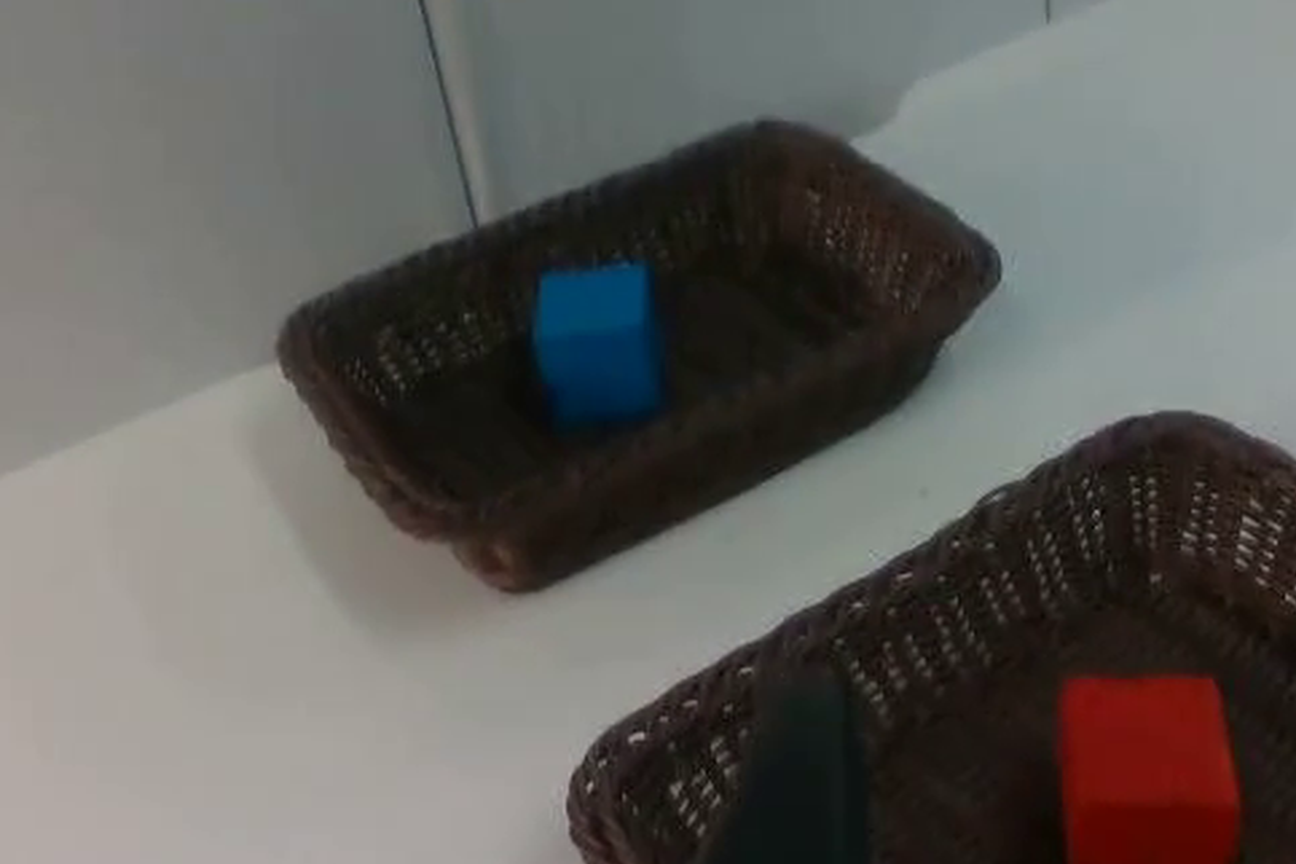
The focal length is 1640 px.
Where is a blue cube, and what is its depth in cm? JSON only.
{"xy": [594, 334], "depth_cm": 70.7}
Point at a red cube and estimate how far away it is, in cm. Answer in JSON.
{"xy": [1147, 760], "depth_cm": 50.9}
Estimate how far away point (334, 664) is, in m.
0.665
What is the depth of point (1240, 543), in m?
0.616
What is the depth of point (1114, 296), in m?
0.804
